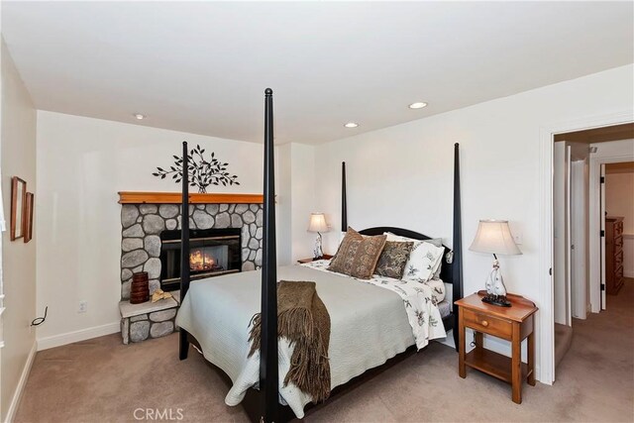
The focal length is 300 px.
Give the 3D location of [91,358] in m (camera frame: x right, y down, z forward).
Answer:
(-2.08, 1.35, 2.77)

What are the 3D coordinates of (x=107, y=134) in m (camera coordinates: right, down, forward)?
(-2.31, -0.85, 3.32)

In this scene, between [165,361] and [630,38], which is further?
[165,361]

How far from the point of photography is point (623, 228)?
213 inches

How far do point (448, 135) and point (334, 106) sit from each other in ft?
3.93

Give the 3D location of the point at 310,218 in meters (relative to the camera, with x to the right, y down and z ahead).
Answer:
(-0.09, 0.10, 4.38)

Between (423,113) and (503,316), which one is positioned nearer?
(503,316)

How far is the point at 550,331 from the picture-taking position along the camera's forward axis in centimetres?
238

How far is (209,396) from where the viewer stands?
2197mm

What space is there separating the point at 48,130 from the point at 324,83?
2806 mm

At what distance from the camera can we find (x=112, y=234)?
11.0ft

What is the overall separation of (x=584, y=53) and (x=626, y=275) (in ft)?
19.2

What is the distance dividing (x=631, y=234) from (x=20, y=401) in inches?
332

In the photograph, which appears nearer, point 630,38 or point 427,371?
point 630,38

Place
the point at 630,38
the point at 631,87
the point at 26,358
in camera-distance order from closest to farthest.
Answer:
1. the point at 630,38
2. the point at 631,87
3. the point at 26,358

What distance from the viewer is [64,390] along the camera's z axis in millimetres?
2266

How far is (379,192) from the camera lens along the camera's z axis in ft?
12.2

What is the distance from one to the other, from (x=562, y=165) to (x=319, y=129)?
261 cm

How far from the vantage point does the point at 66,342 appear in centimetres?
307

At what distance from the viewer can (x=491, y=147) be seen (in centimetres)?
272

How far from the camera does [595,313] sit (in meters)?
3.81

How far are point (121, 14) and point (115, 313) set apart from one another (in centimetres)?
312

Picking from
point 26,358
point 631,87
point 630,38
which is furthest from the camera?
point 26,358
